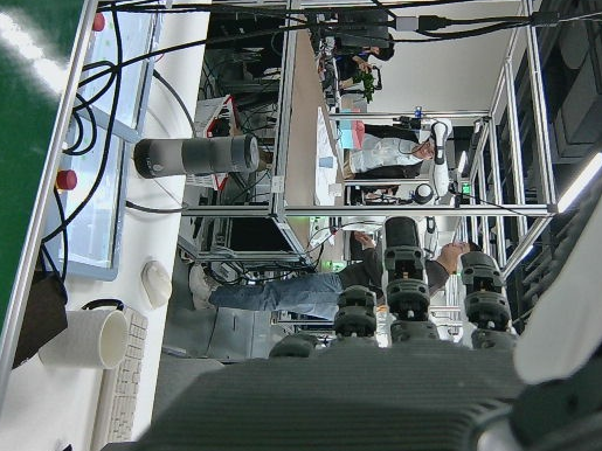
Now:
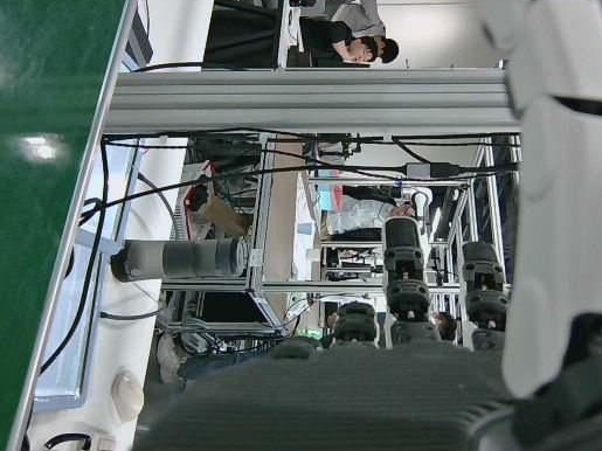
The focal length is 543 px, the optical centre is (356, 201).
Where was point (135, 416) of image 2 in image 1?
[164, 302]
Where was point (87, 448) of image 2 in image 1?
[119, 309]
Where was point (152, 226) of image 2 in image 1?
[172, 131]
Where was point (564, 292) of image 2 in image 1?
moved
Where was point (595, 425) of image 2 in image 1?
on the gripper
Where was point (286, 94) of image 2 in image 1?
out of view
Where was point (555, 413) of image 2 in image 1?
on the gripper
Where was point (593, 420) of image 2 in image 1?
on the gripper
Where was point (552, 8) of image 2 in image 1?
out of view
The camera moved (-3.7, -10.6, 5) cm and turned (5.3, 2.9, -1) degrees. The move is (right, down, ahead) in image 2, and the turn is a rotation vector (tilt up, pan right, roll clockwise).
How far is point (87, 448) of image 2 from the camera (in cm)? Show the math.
Same point in image 1: (119, 309)
Lens distortion: small
With the camera's turn undone = (119, 309) rotated by (-5.3, -2.9, 1) degrees = (77, 361)
Disparity in y = 361 - 448 = -87 px
Pixels from centre = 361 - 201 = 160 px
Depth = (focal length * move down - pixels from centre * move ahead) / disparity = (543 * (-10.6) - 160 * 5) / (-87) = (-5755.8 - 800) / (-87) = -6555.8 / (-87) = 75.4 cm
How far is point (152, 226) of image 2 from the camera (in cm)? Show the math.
Same point in image 1: (172, 131)
Lens distortion: small
With the camera's turn undone = (172, 131) rotated by (-5.3, -2.9, 1) degrees = (143, 177)
Disparity in y = 177 - 226 = -49 px
Pixels from centre = 177 - 201 = -24 px
Depth = (focal length * move down - pixels from centre * move ahead) / disparity = (543 * (-10.6) - (-24) * 5) / (-49) = (-5755.8 - (-120)) / (-49) = -5635.8 / (-49) = 115.0 cm
